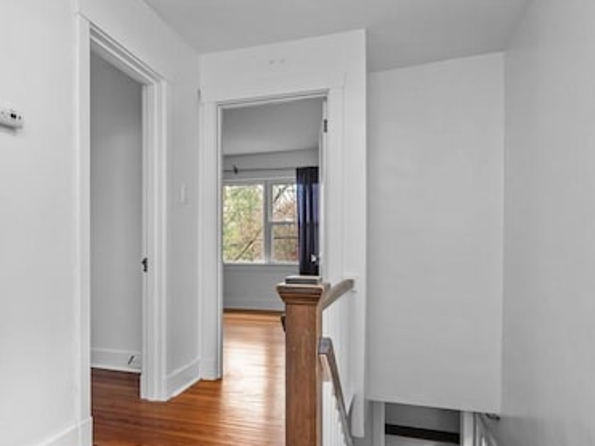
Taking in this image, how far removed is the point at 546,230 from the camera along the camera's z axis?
292 cm

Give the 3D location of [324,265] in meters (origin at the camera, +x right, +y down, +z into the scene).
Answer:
(0.17, 0.31, 3.44)

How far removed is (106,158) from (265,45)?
1.44 m

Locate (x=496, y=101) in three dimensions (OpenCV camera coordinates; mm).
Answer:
(1456, -897, 4003)

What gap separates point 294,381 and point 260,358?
2775 mm

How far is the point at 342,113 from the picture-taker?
334 cm

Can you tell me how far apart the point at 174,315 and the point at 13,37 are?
1.84 meters

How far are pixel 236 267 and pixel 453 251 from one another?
4.21m

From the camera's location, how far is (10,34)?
5.60ft

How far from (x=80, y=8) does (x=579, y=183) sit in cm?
240

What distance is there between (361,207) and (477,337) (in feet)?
4.98

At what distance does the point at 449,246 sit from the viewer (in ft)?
13.2

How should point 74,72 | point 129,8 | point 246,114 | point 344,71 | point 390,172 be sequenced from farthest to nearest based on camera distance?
point 246,114
point 390,172
point 344,71
point 129,8
point 74,72

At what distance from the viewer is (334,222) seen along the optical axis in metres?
3.33

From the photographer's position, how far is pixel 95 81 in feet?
11.8

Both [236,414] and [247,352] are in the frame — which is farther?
[247,352]

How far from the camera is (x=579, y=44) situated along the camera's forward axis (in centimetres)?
246

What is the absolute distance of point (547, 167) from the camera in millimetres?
2906

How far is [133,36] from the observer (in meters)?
2.59

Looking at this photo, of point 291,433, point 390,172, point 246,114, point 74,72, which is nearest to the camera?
point 291,433

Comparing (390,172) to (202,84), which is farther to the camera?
(390,172)

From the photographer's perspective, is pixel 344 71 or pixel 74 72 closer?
pixel 74 72

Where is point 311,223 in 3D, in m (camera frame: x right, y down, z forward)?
(0.17, 0.03, 7.17)
